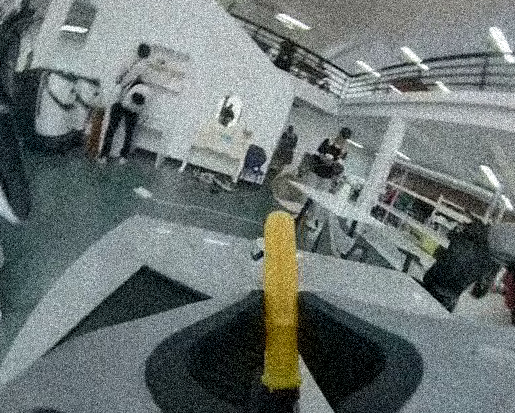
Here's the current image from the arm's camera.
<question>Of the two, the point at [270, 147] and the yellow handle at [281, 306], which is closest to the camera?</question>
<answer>The yellow handle at [281, 306].</answer>
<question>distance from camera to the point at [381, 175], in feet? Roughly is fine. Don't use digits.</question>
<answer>Eleven feet.</answer>
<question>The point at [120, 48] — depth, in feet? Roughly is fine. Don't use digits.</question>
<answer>Eight feet.</answer>
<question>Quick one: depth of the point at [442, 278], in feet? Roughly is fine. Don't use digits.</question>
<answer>Four feet.</answer>
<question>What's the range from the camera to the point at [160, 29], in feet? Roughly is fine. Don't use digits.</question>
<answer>Eight feet.</answer>
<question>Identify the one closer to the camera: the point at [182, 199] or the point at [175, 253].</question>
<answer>The point at [175, 253].</answer>
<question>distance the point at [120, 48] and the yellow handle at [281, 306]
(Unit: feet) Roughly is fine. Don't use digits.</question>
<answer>Fourteen feet.</answer>
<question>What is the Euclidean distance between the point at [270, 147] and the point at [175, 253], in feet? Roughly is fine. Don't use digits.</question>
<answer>Twelve feet.</answer>
